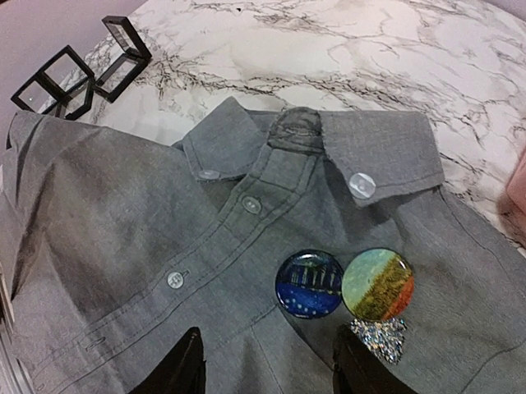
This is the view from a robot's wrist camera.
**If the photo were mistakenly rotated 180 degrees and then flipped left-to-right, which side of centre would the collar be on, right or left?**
right

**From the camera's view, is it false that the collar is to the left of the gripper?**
yes

